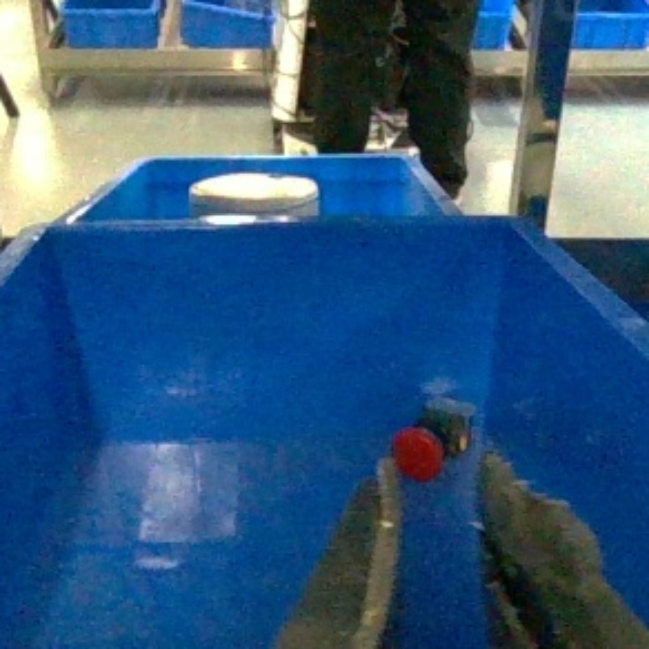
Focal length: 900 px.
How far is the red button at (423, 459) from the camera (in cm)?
62.1
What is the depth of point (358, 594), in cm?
7.8
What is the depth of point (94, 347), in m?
0.65
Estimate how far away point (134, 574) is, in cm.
53.5
